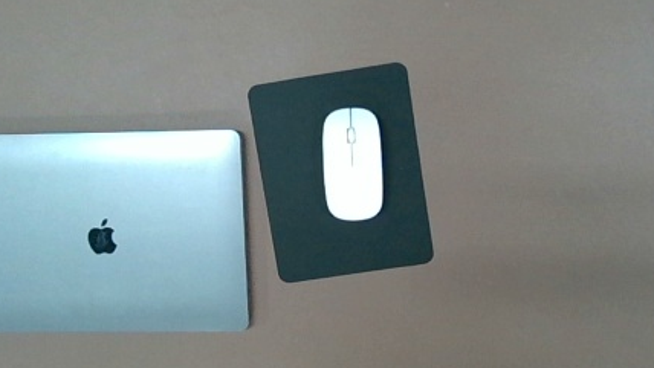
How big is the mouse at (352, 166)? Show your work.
True span ≈ 11.3 cm
Opposite edges: (352, 107), (352, 220)
Apparent span = 220 - 107 = 113 px
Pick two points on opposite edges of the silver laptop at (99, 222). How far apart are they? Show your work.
True span ≈ 20.8 cm
Opposite edges: (98, 134), (102, 331)
Apparent span = sqrt((102 - 98)^2 + (331 - 134)^2) = 197 px
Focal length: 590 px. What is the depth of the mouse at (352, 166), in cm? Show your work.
Distance = focal length * true span / apparent span = 590 * 11.3 / 113 = 59.0 cm
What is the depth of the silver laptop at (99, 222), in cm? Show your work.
Distance = focal length * true span / apparent span = 590 * 20.8 / 197 = 62.3 cm
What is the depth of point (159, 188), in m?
0.607
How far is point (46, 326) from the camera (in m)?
0.628
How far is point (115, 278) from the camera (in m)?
0.619
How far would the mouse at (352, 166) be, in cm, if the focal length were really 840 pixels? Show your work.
Distance = focal length * true span / apparent span = 840 * 11.3 / 113 = 84.0 cm
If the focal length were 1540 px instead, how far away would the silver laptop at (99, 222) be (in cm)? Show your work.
Distance = focal length * true span / apparent span = 1540 * 20.8 / 197 = 162.6 cm
